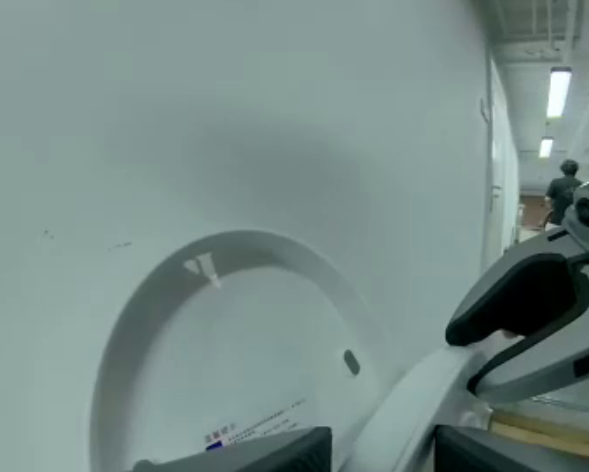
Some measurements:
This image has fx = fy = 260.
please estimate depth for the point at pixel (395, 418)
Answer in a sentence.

From the lens, the point at pixel (395, 418) is about 7.8 centimetres away.

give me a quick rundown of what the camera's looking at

A big smooth white surface fills most of the view, with a round recessed area that has a printed label near its bottom. Grey and black gripper parts come in along the bottom and right, next to a curved white piece. A person is off in the background on the right.

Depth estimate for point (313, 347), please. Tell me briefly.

The camera is separated from point (313, 347) by 31.1 centimetres.

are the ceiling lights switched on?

Yes, the ceiling lights at upper right are lit.

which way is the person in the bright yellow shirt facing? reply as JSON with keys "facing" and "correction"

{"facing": "away from the camera", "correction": "the shirt is dark, not bright yellow"}

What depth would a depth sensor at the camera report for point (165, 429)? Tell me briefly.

From the lens, point (165, 429) is about 19.6 centimetres away.

